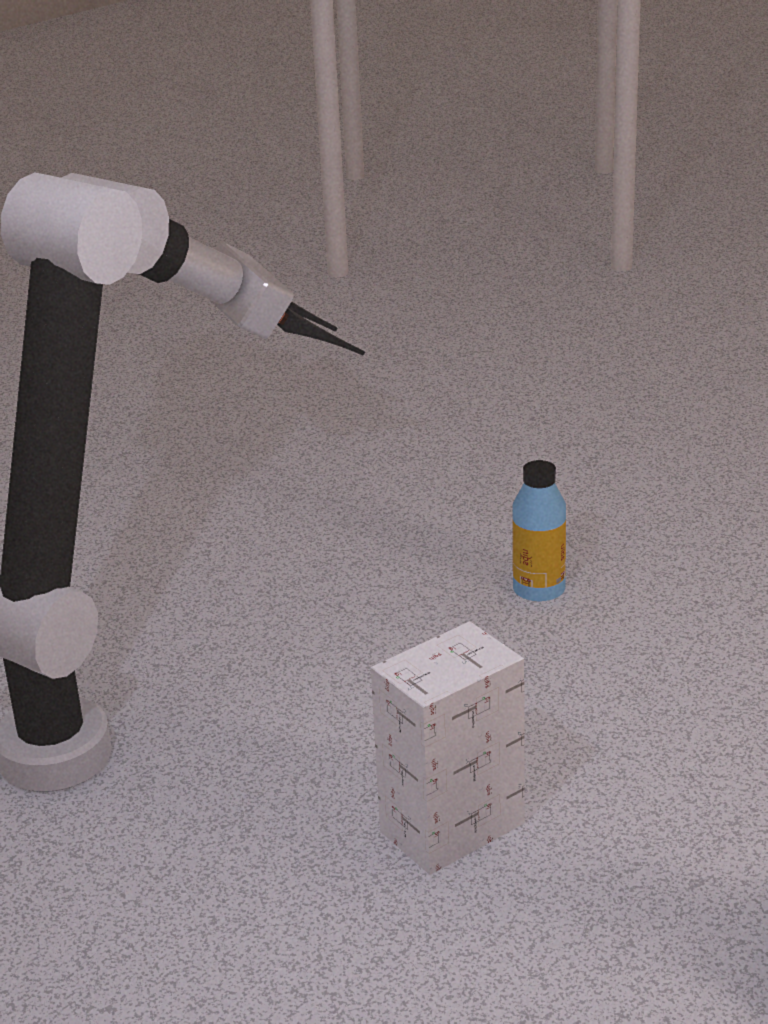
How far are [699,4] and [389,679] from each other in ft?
8.314

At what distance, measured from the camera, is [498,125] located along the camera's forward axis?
2.849 meters

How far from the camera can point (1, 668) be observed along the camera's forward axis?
157.6cm

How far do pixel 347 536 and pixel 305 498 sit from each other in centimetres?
9.2

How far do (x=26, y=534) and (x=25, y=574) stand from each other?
0.106 feet

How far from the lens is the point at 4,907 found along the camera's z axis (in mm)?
1306

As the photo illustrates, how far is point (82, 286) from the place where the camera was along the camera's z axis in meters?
1.301

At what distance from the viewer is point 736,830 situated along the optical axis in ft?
4.412

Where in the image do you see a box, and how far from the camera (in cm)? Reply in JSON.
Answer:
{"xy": [449, 745], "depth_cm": 126.9}

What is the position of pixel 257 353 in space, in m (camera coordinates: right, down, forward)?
(-0.156, -0.195, 2.131)

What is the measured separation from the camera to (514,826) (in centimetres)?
135.5

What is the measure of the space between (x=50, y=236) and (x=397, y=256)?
1144 mm

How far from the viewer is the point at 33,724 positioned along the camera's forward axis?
4.616 feet

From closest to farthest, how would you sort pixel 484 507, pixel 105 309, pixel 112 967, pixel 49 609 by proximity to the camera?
pixel 112 967 → pixel 49 609 → pixel 484 507 → pixel 105 309

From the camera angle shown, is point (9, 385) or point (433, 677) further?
point (9, 385)

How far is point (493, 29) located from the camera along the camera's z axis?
335.3 centimetres

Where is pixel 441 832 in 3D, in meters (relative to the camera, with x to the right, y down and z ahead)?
(0.043, 0.241, 1.303)

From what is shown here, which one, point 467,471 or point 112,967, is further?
point 467,471
